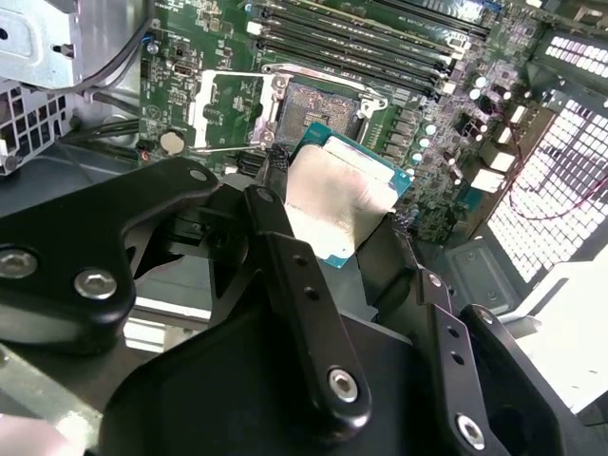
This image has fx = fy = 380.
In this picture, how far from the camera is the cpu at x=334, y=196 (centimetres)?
About 14 cm

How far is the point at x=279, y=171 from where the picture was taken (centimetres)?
About 13 cm

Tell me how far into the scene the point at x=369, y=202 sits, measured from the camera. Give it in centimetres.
About 15 cm

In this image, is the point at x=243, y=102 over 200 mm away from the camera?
Yes

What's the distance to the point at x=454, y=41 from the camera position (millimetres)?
About 272 mm

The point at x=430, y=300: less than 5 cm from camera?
No

